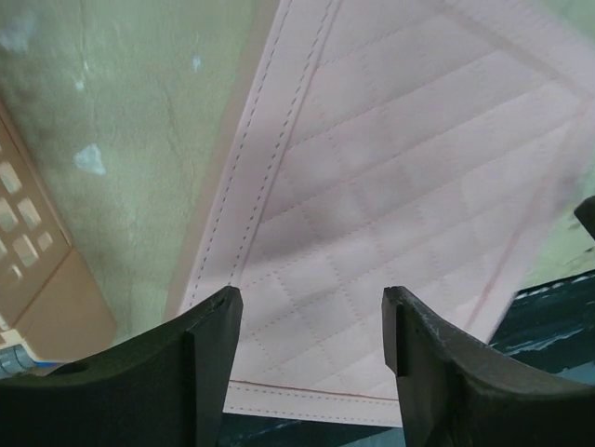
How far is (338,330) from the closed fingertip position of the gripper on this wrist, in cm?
5.7

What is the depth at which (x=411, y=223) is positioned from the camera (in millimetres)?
182

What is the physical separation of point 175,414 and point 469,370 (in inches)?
2.48

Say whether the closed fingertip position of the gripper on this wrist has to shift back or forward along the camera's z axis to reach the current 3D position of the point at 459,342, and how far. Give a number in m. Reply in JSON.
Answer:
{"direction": "back", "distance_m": 0.059}

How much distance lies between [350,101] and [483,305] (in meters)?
0.14

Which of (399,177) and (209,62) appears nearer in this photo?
(399,177)

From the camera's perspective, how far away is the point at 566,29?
16.0cm

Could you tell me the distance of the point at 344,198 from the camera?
17.1 cm

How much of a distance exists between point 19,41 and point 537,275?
1.361ft

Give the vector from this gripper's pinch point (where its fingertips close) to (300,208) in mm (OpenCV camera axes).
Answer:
(-6, -33, 20)

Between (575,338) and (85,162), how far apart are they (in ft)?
1.51

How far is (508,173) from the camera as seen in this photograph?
0.18 meters

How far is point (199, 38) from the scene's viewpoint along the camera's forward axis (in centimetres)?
23.0

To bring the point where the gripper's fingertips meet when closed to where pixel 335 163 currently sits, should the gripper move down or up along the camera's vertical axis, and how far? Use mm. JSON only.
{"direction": "up", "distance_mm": 51}

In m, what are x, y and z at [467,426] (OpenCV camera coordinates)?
(0.028, 0.034, 0.063)

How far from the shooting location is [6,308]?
7.24 inches

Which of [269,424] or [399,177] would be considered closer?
[399,177]

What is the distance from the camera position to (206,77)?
23.8 centimetres

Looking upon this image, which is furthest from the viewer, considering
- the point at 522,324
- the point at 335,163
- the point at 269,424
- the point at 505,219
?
the point at 522,324

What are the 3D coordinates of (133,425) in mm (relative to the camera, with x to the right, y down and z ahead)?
(-28, 35, 71)

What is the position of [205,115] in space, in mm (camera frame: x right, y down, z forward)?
(-54, -64, 245)

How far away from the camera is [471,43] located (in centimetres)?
15.6

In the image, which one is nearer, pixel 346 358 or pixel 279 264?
pixel 279 264

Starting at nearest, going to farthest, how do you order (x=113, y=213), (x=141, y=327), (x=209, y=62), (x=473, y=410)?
(x=473, y=410), (x=209, y=62), (x=113, y=213), (x=141, y=327)

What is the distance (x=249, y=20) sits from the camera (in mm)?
231

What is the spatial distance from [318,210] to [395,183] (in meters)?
0.04

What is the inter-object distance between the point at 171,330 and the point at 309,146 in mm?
89
